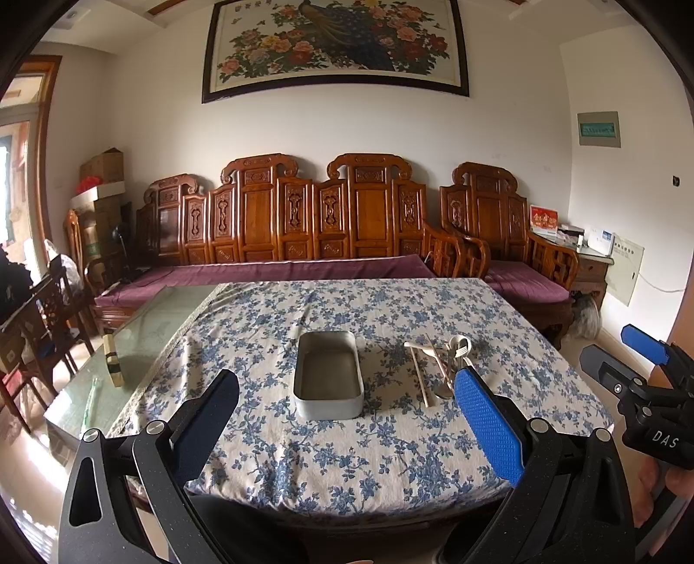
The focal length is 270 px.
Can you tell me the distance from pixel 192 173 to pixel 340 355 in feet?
5.529

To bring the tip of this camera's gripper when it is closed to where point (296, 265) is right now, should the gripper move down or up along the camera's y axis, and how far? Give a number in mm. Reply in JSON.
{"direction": "up", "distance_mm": 204}

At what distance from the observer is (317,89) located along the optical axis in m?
1.301

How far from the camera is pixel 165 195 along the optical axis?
1485mm

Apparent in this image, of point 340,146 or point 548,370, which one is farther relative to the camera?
point 340,146

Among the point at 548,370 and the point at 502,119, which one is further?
the point at 502,119

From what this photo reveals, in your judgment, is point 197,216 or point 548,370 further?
point 197,216

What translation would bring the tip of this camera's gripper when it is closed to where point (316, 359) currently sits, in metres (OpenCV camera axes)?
(-0.067, 0.109, 0.453)

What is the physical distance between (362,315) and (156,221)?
1724 millimetres

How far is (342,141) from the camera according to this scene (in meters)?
1.452

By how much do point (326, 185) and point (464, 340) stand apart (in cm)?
127.1

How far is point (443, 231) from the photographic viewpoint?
51.34 inches

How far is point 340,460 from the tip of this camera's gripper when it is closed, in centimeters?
31.3

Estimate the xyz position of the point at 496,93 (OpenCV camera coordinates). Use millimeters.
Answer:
(1054, -1417, 1249)

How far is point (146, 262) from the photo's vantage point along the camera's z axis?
1558mm

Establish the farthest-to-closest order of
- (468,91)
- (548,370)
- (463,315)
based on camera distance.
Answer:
(468,91) → (463,315) → (548,370)

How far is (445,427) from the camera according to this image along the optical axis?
400 mm

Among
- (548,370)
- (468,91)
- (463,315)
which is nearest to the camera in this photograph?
(548,370)

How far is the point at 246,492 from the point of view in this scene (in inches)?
11.35

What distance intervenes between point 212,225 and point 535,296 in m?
1.932

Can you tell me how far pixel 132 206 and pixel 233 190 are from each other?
3.221 ft

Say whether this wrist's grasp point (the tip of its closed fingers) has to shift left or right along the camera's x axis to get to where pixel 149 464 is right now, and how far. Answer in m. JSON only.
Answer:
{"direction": "left", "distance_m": 0.055}

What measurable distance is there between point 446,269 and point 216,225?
4.617ft

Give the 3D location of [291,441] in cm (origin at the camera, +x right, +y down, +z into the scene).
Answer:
(-9.0, 23.9, 38.5)

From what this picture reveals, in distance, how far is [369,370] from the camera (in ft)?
1.807

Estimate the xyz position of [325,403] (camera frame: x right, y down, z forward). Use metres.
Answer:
(-0.034, 0.176, 0.407)

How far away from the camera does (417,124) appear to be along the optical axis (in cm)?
139.8
